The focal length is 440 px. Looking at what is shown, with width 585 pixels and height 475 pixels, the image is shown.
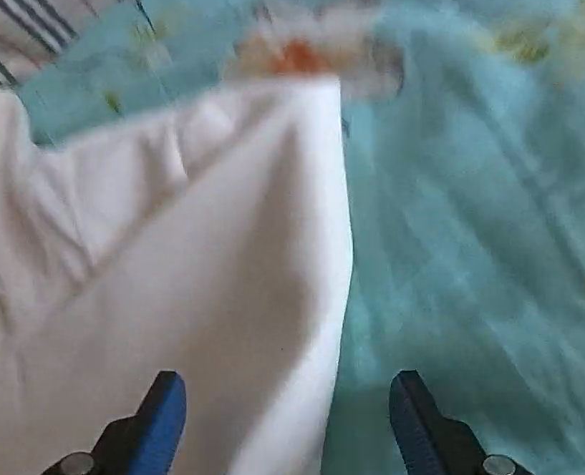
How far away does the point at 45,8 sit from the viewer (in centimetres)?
28.6

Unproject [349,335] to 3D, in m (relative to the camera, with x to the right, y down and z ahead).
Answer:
(0.018, 0.030, 0.134)

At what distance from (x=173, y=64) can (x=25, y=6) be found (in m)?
0.18

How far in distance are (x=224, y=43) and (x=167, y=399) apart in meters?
0.19

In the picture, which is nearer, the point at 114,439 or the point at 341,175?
the point at 114,439

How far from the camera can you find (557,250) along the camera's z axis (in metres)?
0.11

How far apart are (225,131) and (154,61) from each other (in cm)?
12.3

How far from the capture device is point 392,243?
5.46 inches

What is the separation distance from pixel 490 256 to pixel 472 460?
6.3 centimetres

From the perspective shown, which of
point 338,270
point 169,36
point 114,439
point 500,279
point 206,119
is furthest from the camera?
point 169,36

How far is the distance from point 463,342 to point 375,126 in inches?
3.41

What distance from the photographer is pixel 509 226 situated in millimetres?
119

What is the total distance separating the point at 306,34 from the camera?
0.649 ft

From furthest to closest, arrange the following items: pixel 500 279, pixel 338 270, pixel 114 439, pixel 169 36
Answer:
pixel 169 36
pixel 338 270
pixel 500 279
pixel 114 439

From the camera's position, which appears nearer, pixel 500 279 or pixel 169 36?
pixel 500 279

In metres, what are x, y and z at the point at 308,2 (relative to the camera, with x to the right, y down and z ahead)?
(0.008, -0.121, 0.205)

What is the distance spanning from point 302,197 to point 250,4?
145mm

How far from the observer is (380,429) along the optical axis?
0.12 m

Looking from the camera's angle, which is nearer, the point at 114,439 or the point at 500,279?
the point at 114,439

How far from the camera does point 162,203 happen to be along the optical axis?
0.566ft

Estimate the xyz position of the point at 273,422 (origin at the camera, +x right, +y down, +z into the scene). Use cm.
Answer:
(-0.6, 5.6, 12.5)

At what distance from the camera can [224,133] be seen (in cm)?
16.5

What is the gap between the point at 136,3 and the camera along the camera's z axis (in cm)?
27.3
